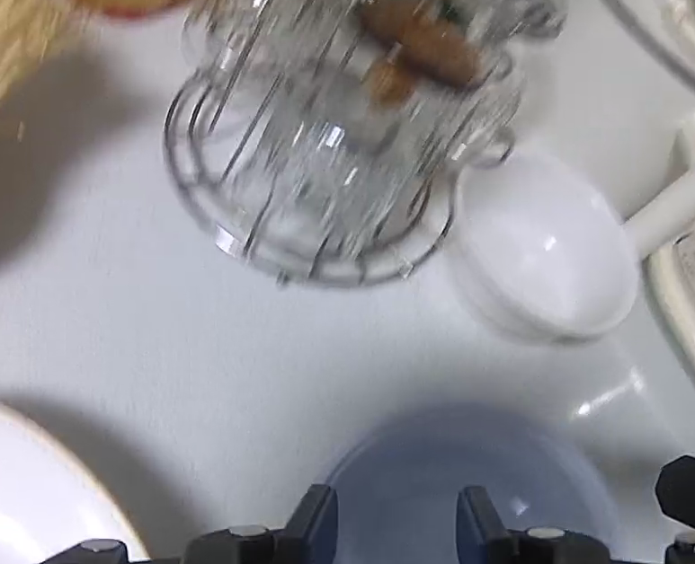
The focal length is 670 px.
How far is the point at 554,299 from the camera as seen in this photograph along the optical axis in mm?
399

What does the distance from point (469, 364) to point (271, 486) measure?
0.129 metres

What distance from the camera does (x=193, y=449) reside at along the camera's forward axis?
28.0 centimetres

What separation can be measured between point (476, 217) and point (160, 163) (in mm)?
188

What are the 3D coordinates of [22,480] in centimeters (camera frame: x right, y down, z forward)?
(-11.6, 6.7, 21.2)

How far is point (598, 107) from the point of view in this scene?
38.8 cm

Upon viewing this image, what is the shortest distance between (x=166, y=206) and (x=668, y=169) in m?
0.301

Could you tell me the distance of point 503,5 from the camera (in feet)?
1.010

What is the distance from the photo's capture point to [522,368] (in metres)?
0.363

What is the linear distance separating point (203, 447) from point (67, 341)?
0.078 meters

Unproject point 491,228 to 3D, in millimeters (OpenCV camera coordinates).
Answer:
(88, -34, 408)

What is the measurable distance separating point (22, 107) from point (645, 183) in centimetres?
38.1

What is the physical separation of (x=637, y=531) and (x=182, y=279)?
28.0 centimetres

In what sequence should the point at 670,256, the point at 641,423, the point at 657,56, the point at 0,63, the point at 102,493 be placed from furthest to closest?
the point at 670,256
the point at 641,423
the point at 657,56
the point at 0,63
the point at 102,493

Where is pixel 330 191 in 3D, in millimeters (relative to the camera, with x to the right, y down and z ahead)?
(-7, -38, 282)

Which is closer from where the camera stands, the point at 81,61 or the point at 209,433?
the point at 209,433

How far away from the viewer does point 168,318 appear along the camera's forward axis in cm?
30.6

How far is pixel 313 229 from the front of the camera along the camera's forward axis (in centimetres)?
34.3

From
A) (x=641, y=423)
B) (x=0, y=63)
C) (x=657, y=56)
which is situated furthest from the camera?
(x=641, y=423)

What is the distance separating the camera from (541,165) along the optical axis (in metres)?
0.385

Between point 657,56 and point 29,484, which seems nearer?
point 29,484

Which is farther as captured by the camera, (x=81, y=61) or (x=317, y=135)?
(x=81, y=61)

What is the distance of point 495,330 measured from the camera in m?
0.370
